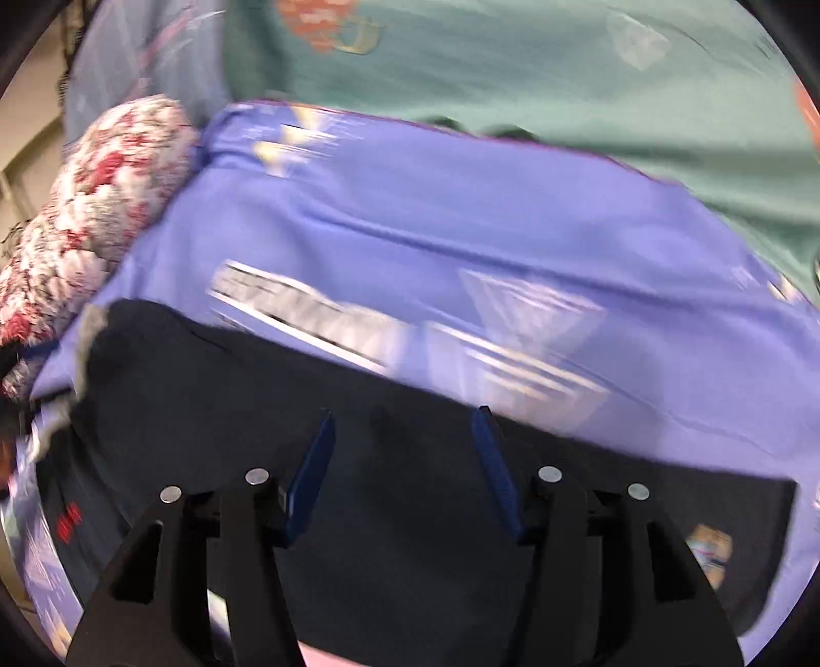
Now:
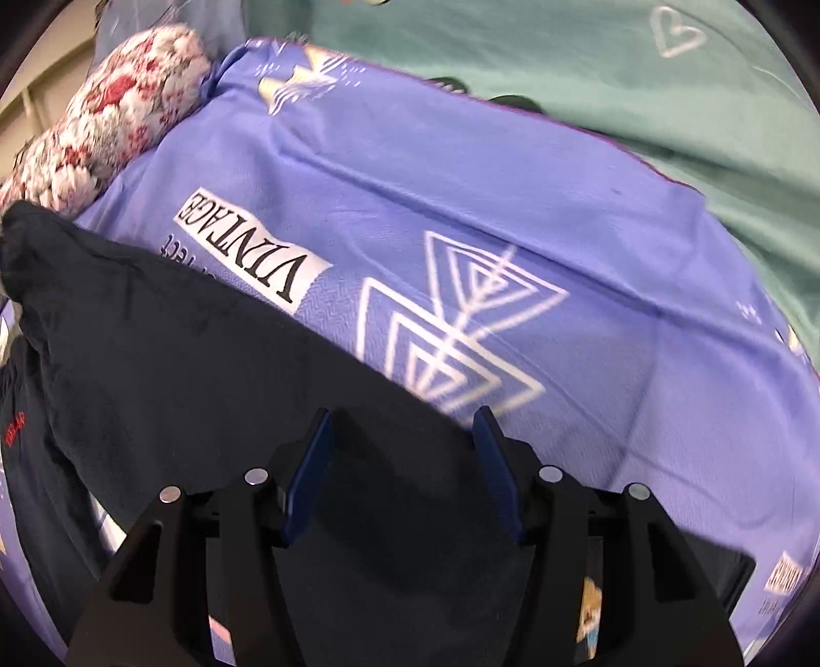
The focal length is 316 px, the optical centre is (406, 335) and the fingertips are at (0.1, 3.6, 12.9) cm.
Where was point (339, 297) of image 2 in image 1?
[408, 344]
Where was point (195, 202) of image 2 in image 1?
[227, 274]
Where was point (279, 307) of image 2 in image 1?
[358, 365]
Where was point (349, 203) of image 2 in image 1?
[388, 258]
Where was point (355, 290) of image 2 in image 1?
[418, 334]
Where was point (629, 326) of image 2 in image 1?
[659, 323]
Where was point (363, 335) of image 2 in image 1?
[439, 372]
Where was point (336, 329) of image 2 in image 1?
[413, 372]
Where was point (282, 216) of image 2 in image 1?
[328, 278]
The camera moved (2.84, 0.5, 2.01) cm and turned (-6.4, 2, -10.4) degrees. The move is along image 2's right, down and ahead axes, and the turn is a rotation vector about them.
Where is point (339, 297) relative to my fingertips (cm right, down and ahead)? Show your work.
In image 1: (408, 344)
Lens distortion: small
Corrected for the turn = (408, 344) rotated by (6.4, -2, 10.4) degrees = (399, 308)
Disparity in x = 399 - 339 = 60 px
Pixels from centre = 399 - 406 = -7 px
Depth = (focal length * move right - pixels from centre * move ahead) / disparity = (316 * 2.84 - (-7) * 2.01) / 60 = (897.44 - (-14.07)) / 60 = 911.51 / 60 = 15.2 cm
Right of the camera = (x - centre x) * depth / focal length = (339 - 406) * 15.2 / 316 = -3.2 cm
Down from the camera = (y - centre y) * depth / focal length = (297 - 335) * 15.2 / 316 = -1.8 cm
Offset = (right, down, depth) - fingertips = (-3.2, -1.8, 15.2) - (0.1, 3.6, 12.9) = (-3.3, -5.4, 2.3) cm
Between the fingers? no
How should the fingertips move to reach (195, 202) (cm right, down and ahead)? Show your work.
In image 1: (227, 274)
Lens distortion: too large to triangulate
Estimated depth ≈ 19.7 cm
Right of the camera ≈ -17.0 cm
Down from the camera ≈ -10.7 cm
Offset = (right, down, depth) - fingertips = (-17.0, -10.7, 19.7) - (0.1, 3.6, 12.9) = (-17.1, -14.3, 6.8) cm
Between the fingers? no
